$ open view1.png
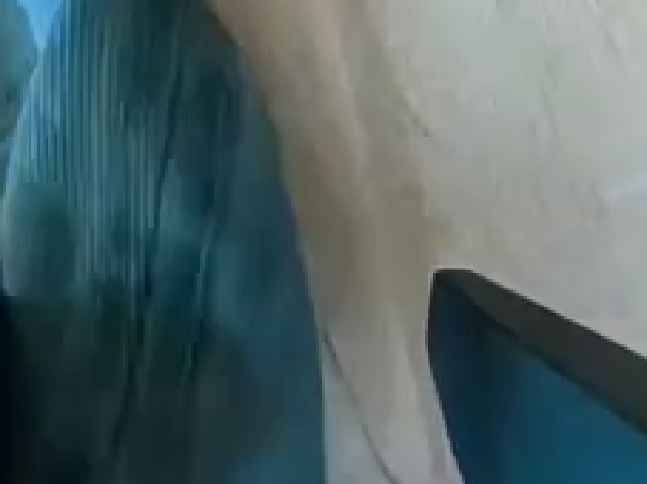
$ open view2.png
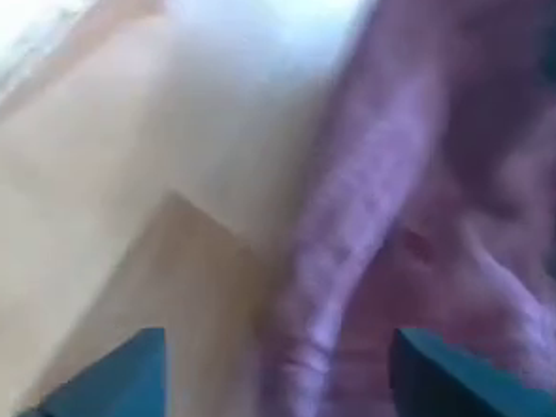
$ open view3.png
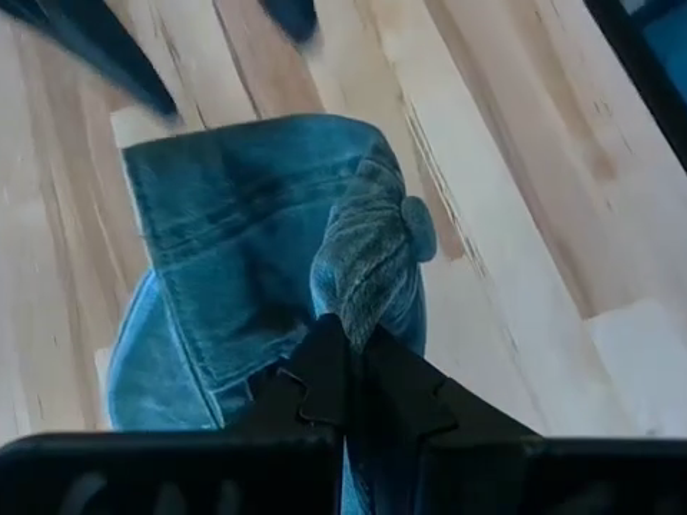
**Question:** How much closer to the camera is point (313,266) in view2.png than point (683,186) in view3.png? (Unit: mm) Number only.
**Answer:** 135

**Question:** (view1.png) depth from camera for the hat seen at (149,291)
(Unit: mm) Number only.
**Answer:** 96

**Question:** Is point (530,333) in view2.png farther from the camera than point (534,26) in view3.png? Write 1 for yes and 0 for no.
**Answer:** 0

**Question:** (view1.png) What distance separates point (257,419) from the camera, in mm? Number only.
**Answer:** 104

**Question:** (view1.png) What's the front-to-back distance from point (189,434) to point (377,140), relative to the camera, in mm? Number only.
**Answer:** 35

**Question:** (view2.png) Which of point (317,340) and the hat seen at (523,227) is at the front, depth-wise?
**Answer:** point (317,340)

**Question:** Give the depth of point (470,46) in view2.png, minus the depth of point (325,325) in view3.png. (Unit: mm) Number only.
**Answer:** 74

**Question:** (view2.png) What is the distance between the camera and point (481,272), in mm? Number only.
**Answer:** 170

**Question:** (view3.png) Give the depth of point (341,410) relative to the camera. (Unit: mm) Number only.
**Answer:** 64

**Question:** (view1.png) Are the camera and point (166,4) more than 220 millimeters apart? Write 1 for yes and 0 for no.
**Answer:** 0

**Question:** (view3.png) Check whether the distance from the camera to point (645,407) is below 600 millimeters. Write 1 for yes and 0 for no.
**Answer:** 1

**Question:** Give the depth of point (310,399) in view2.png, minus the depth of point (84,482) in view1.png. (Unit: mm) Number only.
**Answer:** 41

